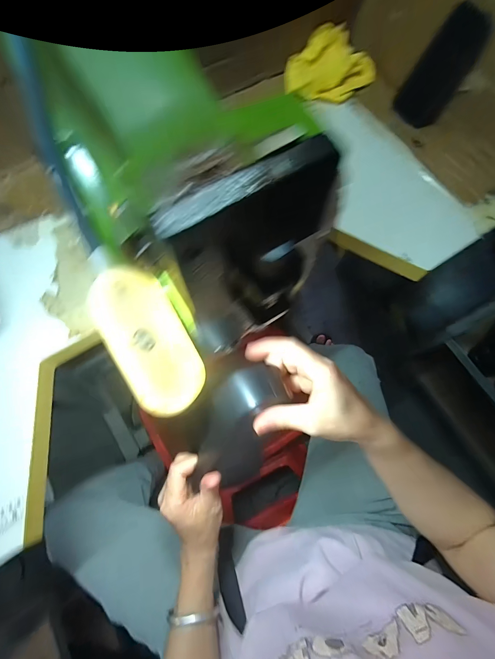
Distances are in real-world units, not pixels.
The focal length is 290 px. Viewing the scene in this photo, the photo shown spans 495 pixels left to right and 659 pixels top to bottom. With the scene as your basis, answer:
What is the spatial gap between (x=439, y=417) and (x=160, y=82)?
116.4 centimetres

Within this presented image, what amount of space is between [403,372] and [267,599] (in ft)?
2.830

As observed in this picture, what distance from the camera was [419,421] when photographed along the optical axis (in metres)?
1.072

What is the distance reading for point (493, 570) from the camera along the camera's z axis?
0.291 metres

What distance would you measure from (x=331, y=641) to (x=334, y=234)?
53.6 centimetres

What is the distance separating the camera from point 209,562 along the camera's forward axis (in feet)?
1.113

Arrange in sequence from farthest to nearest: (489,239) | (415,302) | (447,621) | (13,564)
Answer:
(489,239) > (415,302) > (13,564) > (447,621)

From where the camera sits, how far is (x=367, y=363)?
0.654 metres

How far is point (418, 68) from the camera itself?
1.835 ft

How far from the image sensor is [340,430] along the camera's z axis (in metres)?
0.266

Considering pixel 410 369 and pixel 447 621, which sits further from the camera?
pixel 410 369

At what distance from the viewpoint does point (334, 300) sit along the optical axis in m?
1.317

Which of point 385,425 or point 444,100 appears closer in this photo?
point 385,425

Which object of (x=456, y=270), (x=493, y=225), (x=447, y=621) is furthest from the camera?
(x=456, y=270)

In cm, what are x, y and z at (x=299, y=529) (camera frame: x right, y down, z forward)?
(7.2, 28.1, 41.2)

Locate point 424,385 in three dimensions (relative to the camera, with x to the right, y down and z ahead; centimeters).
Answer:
(58.3, 18.5, 96.9)

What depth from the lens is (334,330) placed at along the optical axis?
1.333 m

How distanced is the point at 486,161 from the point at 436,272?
109.4 cm

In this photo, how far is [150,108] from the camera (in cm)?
14.3

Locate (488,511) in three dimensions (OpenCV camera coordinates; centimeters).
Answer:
(26.3, 19.9, 32.1)

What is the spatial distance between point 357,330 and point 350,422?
1082 millimetres

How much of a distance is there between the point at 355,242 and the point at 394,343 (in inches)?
32.92
